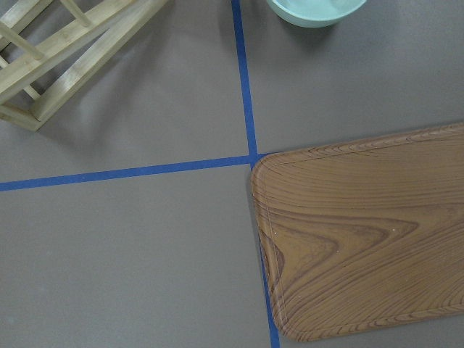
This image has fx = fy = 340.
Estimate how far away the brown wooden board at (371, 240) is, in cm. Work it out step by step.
Actual size: about 21.4 cm
Opposite edges: (355, 141), (385, 326)
Size in pixels = sqrt((385 - 355)^2 + (326 - 141)^2) = 187 px
Depth = focal length * actual size / size in pixels = 340 * 21.4 / 187 = 38.9 cm
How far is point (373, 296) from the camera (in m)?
0.38
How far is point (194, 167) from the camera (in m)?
0.40
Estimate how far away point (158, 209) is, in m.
0.40
